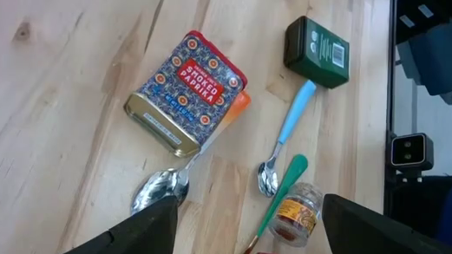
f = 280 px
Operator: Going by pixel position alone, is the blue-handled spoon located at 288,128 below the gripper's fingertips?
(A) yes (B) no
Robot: B
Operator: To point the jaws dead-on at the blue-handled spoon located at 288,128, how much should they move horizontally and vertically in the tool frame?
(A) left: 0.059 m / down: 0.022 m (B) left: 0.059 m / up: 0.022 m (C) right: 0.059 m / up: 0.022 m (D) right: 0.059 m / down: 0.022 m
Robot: D
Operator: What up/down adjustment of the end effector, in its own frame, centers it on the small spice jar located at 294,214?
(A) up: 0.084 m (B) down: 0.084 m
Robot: B
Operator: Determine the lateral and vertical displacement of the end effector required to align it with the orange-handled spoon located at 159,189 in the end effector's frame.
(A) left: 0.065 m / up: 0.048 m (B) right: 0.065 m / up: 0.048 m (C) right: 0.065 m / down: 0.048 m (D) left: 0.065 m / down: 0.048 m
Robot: D
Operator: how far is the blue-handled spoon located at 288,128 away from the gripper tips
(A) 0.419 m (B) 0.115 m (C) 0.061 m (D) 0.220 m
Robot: D
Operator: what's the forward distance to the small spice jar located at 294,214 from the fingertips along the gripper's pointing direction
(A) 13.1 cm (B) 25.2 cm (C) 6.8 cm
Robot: A
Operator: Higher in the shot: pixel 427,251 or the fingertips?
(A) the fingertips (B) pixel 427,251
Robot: A
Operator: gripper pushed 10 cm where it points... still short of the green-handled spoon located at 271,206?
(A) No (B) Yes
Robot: B
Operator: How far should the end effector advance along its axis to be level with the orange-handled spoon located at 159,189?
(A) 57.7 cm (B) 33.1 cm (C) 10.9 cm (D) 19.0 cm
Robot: C
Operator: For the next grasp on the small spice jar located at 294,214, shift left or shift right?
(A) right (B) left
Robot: A
